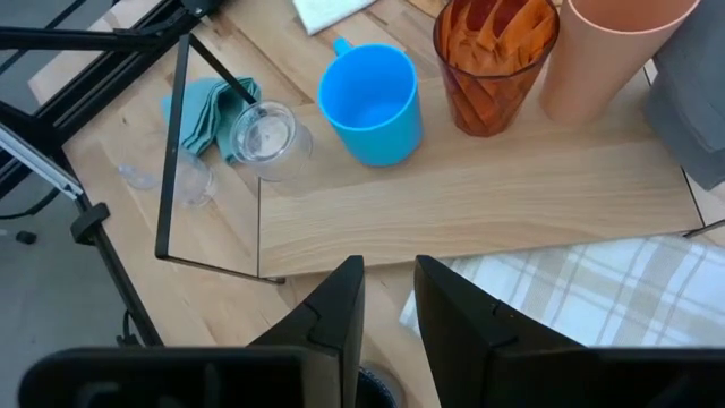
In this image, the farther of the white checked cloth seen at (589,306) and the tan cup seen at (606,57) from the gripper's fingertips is the white checked cloth.
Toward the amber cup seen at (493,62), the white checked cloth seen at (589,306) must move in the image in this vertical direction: up.
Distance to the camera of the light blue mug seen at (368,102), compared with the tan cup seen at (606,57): farther.
